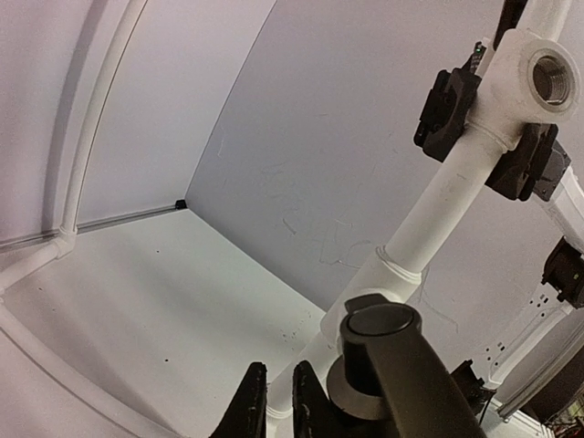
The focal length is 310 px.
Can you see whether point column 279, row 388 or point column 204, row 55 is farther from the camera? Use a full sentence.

From the camera's viewpoint, the farther of point column 279, row 388 and point column 204, row 55 is point column 204, row 55.

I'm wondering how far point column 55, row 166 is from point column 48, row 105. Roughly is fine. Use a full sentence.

The segment joining point column 48, row 105 and point column 55, row 166 has a length of 11 cm.

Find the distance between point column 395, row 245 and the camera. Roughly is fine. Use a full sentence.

In this image, the depth of point column 395, row 245 is roughly 16 cm.

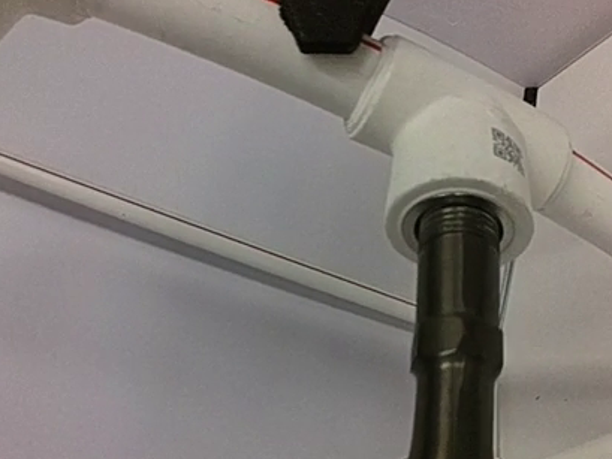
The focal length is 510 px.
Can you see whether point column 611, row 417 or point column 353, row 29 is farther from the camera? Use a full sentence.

From the camera's viewpoint, the farther of point column 611, row 417 and point column 353, row 29 is point column 611, row 417.

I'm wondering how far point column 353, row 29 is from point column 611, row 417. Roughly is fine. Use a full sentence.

The segment joining point column 611, row 417 and point column 353, row 29 has a length of 41 cm.

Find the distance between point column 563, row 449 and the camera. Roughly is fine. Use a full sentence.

In this image, the depth of point column 563, row 449 is roughly 40 cm.

